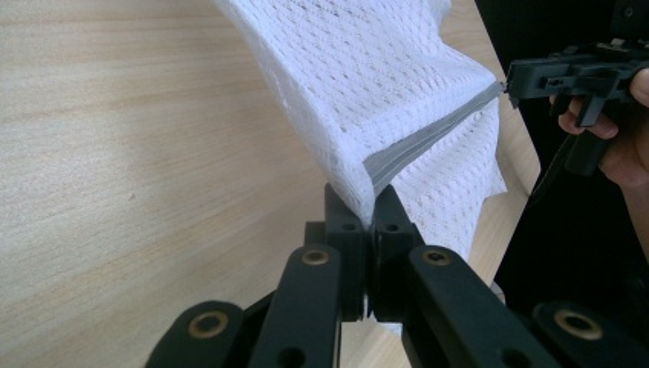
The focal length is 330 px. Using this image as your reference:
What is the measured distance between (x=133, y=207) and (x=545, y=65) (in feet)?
0.887

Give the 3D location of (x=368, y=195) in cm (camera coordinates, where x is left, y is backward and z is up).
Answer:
(-1.2, -9.3, -0.3)

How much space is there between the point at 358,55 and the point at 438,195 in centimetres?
8.6

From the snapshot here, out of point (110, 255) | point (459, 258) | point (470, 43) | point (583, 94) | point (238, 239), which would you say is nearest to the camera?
point (459, 258)

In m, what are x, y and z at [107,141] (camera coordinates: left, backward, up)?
(0.069, -0.104, 0.013)

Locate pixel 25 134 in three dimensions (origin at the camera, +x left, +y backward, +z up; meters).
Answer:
(0.082, -0.091, 0.014)

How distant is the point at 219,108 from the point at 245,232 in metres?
0.052

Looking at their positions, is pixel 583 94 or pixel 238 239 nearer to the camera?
pixel 238 239

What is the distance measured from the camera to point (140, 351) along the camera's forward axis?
9.7 cm

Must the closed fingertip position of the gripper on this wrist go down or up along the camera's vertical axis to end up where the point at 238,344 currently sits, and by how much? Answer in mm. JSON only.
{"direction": "down", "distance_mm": 19}

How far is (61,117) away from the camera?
9.8cm

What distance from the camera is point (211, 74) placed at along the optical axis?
138 millimetres

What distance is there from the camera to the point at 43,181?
0.091m

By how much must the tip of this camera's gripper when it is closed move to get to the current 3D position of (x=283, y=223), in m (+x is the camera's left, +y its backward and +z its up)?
(0.027, -0.032, -0.009)

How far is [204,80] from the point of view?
13.5 cm

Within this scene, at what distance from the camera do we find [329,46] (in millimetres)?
171

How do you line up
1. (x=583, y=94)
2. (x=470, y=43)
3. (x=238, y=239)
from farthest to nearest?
1. (x=470, y=43)
2. (x=583, y=94)
3. (x=238, y=239)

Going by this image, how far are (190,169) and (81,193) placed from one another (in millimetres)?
34

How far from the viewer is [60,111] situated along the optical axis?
0.098m

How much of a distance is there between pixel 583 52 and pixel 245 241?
0.997 ft

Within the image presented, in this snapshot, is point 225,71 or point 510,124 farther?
point 510,124

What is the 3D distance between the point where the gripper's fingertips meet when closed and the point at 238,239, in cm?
4.7

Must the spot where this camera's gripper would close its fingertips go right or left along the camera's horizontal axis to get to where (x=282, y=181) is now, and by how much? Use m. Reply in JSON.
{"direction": "left", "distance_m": 0.029}

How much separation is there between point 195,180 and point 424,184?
0.115m

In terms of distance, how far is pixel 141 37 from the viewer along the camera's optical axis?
0.121m

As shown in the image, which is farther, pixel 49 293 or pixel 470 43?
pixel 470 43

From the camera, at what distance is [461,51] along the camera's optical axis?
0.399 meters
